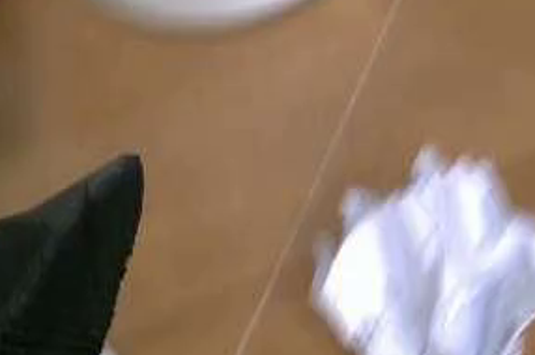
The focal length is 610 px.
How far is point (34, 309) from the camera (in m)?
0.08
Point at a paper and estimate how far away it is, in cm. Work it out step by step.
Pixel: (442, 281)
Edge pixels: (341, 228), (527, 329)
Size in the image = √((527 - 341)² + (329 - 228)²) = 212 px
True size ≈ 11.7 cm
Distance from the camera = focal length × true size / size in the image = 610 × 11.7 / 212 = 33.7 cm
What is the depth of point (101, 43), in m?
0.55
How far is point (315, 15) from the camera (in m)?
0.56
